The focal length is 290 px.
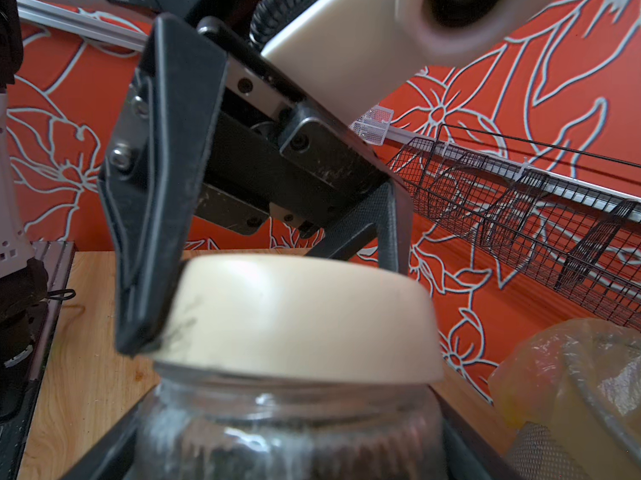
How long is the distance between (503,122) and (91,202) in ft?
2.925

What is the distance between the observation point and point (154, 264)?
0.064 meters

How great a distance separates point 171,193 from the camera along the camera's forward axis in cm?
7.0

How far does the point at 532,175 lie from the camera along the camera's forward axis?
534 mm

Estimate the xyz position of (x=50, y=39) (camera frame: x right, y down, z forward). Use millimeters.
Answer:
(-487, -338, 460)

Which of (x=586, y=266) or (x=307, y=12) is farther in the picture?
(x=586, y=266)

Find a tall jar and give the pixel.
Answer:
[288,430]

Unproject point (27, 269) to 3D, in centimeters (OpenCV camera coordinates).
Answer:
(-37.7, 3.6, 32.9)

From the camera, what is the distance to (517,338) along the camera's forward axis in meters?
0.590

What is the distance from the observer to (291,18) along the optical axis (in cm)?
10.3

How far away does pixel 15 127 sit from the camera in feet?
1.585

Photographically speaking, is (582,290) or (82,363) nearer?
(82,363)

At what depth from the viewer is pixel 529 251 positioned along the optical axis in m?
0.562

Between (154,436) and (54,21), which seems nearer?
(154,436)

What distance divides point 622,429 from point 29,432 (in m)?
0.542

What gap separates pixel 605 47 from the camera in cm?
48.4

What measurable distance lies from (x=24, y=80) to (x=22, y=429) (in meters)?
0.544

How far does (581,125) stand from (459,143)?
0.660ft
